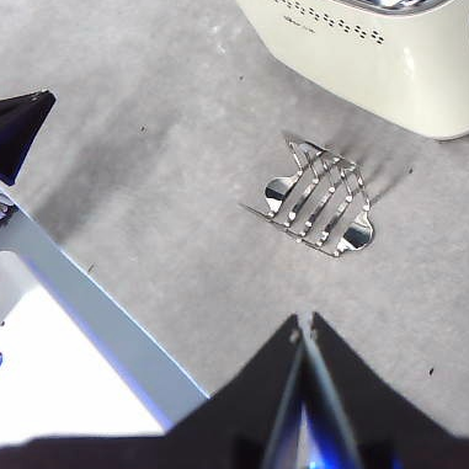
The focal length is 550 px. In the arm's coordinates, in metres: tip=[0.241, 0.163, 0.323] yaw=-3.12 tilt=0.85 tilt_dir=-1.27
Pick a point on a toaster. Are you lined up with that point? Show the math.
Toaster: pixel (394, 38)
Going straight down, the gripper lands at: (436, 443)
Error right in the picture ≈ 0.009 m (as if seen from straight overhead; perspective puts the point's pixel left of the landing spot)
Error up in the picture ≈ 0.222 m
Picture right, in the arm's axes = (cos(yaw), sin(yaw)) = (cos(-3.12), sin(-3.12)) = (-1.000, -0.022)
Picture up, in the arm's axes = (-sin(yaw), cos(yaw)) = (0.022, -1.000)
Move = error right · picture right + error up · picture up = 0.009 · (-1.000, -0.022) + 0.222 · (0.022, -1.000) = (-0.004, -0.222) m
Goal = tip + move = (0.241, 0.163) + (-0.004, -0.222) = (0.237, -0.059) m
Distance to move = √((-0.004)² + (-0.222)²) = 0.222 m
Lined up (within 0.02 m)? 0.222 ≥ 0.02, so no
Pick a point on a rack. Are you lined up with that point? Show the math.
Rack: pixel (319, 202)
Going straight down, the gripper lands at: (436, 443)
Error right in the picture ≈ -0.084 m
Error up in the picture ≈ 0.198 m
Picture right, in the arm's axes = (cos(yaw), sin(yaw)) = (cos(-3.12), sin(-3.12)) = (-1.000, -0.022)
Picture up, in the arm's axes = (-sin(yaw), cos(yaw)) = (0.022, -1.000)
Move = error right · picture right + error up · picture up = -0.084 · (-1.000, -0.022) + 0.198 · (0.022, -1.000) = (0.088, -0.196) m
Goal = tip + move = (0.241, 0.163) + (0.088, -0.196) = (0.329, -0.033) m
Distance to move = √(0.088² + (-0.196)²) = 0.215 m
Lined up (within 0.02 m)? 0.215 ≥ 0.02, so no
